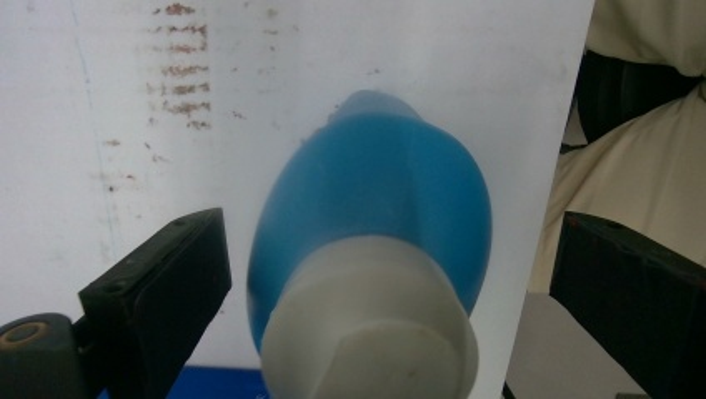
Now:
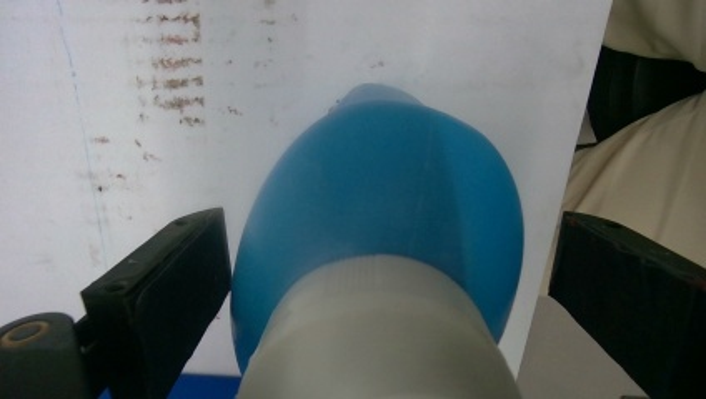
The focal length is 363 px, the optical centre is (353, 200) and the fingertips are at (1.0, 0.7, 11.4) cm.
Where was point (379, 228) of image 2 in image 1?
[372, 215]
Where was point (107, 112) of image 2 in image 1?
[118, 116]
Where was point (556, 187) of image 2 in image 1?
[544, 187]
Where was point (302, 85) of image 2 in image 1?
[303, 91]
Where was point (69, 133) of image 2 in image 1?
[82, 137]
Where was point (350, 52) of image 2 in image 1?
[348, 60]
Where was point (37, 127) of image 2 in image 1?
[52, 131]
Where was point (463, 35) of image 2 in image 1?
[453, 44]
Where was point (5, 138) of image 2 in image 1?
[22, 142]
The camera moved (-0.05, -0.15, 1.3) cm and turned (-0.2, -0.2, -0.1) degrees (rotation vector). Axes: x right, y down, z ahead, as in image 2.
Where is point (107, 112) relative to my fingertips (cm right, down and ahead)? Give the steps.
Match in image 1: (118, 116)
Lens distortion: small
With the camera's turn undone = (118, 116) rotated by (0.2, 0.2, 0.1) degrees = (120, 114)
Disparity in x = 120 − 107 = 13 px
Pixels from centre = 120 − 353 = -233 px
Depth = (focal length × move right − pixels from centre × move ahead) / disparity = (363 × (-0.05) − (-233) × 1.3) / 13 = (-18.15 − (-302.9)) / 13 = 284.75 / 13 = 21.9 cm
Right of the camera ≈ -15.0 cm
Down from the camera ≈ -5.4 cm
Offset = (right, down, depth) − fingertips = (-15.0, -5.4, 21.9) − (1.0, 0.7, 11.4) = (-16.0, -6.1, 10.5) cm
If I closed now, would that point be between the fingertips? no
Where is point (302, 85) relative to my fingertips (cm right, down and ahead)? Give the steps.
Match in image 1: (303, 91)
Lens distortion: small
With the camera's turn undone = (303, 91) rotated by (0.2, 0.2, 0.1) degrees = (304, 90)
Disparity in y = 90 − 85 = 5 px, too small to triangulate
Depth by eye ≈ 21.1 cm
Right of the camera = (x − centre x) × depth / focal length = (302 − 353) × 21.1 / 363 = -3.0 cm
Down from the camera = (y − centre y) × depth / focal length = (85 − 200) × 21.1 / 363 = -6.7 cm
Offset = (right, down, depth) − fingertips = (-3.0, -6.7, 21.1) − (1.0, 0.7, 11.4) = (-4.0, -7.4, 9.7) cm
If I closed now, would that point be between the fingertips? no
